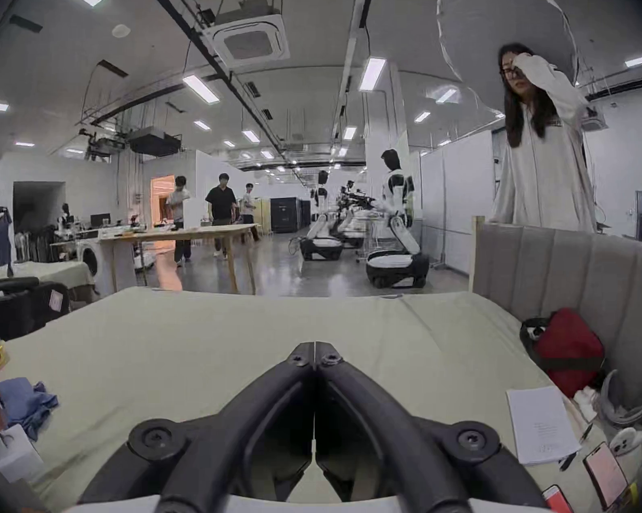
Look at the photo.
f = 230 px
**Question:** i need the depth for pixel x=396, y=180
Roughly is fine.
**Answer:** Roughly 2.2 metres

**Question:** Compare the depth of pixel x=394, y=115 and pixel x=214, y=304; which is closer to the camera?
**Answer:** Pixel x=214, y=304

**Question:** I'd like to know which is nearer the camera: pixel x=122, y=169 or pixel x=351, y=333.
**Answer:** Pixel x=351, y=333

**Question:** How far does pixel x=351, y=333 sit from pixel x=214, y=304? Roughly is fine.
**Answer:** Roughly 0.6 metres

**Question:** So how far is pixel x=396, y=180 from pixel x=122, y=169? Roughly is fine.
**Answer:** Roughly 8.1 metres

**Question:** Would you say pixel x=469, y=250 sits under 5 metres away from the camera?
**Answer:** Yes

